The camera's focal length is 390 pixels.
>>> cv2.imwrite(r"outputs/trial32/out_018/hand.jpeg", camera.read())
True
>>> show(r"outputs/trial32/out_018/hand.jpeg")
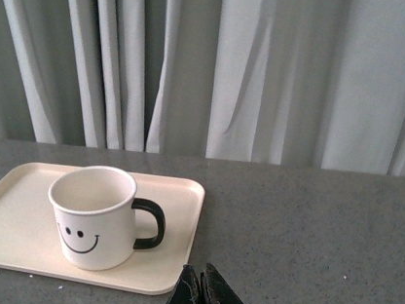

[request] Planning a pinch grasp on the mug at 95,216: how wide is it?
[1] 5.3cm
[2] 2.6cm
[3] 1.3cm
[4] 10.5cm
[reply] [4]
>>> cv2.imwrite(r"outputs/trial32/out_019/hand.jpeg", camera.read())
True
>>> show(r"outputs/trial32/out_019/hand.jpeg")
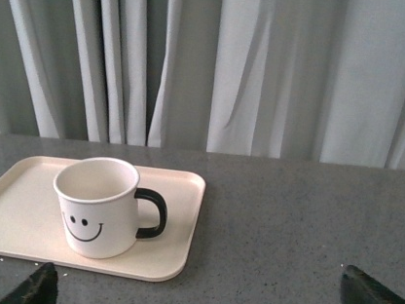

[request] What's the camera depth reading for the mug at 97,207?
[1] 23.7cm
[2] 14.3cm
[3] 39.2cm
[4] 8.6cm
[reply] [3]
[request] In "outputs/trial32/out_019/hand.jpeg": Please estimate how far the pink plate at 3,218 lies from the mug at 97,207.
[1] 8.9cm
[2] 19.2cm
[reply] [2]
